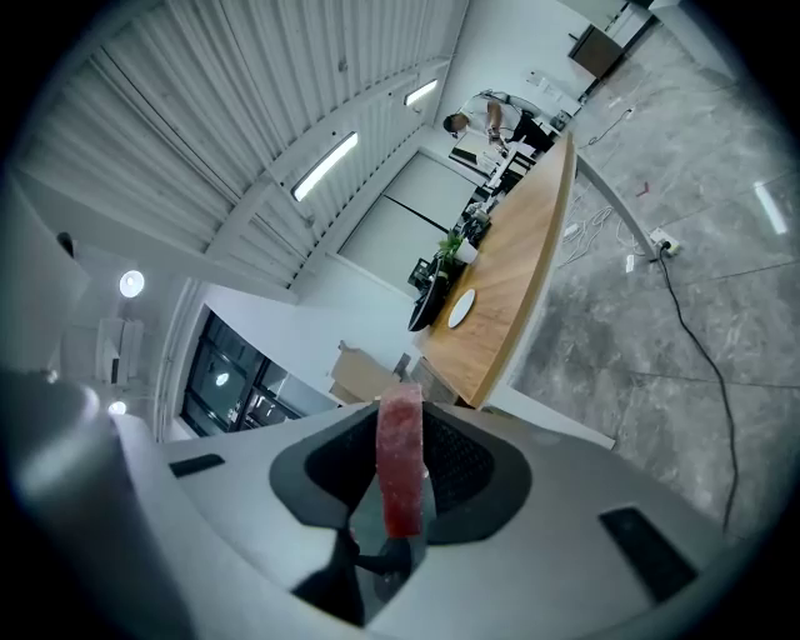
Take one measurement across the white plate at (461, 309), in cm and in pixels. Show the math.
True span ≈ 15.9 cm
Edge pixels: (449, 326), (473, 290)
Apparent span = √((473 - 449)² + (326 - 290)²) = 43 px
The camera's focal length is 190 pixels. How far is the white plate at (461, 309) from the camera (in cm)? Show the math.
Depth = focal length · true span / apparent span = 190 · 15.9 / 43 = 70.3 cm
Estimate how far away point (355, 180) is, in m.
3.27
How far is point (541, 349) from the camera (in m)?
1.11
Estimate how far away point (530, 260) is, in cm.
39.1
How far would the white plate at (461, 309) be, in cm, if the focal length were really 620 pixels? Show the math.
Depth = focal length · true span / apparent span = 620 · 15.9 / 43 = 229.3 cm
